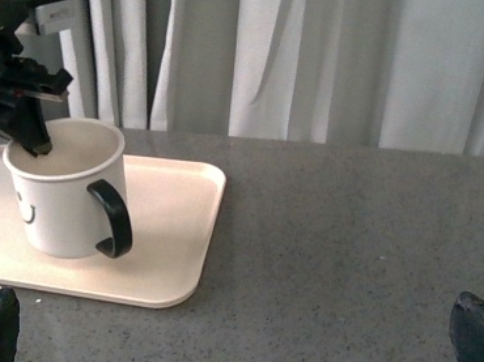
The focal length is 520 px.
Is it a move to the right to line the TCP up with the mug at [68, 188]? no
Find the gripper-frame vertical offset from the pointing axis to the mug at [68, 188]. down by 125 millimeters
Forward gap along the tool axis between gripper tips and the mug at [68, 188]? 260 millimeters
